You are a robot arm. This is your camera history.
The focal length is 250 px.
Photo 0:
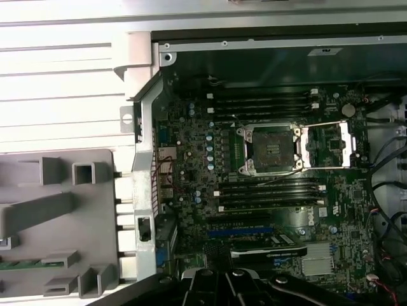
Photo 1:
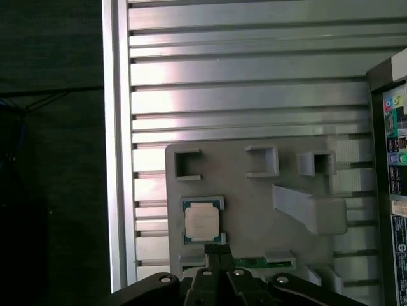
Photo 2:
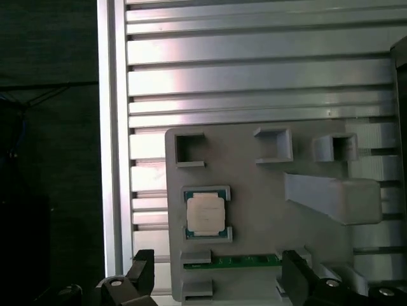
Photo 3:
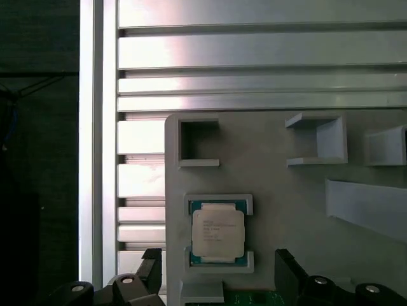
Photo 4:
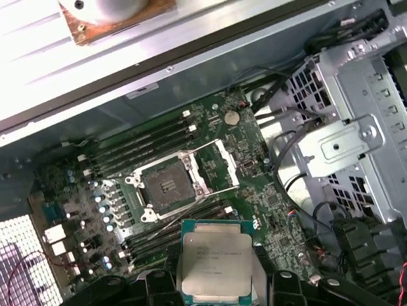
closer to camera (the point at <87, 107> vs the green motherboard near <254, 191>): the point at <87, 107>
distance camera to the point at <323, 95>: 28.0 centimeters
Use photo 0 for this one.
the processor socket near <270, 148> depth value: 36.3 centimeters
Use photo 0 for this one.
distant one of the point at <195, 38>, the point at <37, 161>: the point at <37, 161>
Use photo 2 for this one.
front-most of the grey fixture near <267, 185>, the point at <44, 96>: the grey fixture near <267, 185>
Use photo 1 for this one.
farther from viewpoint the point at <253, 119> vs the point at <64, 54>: the point at <64, 54>
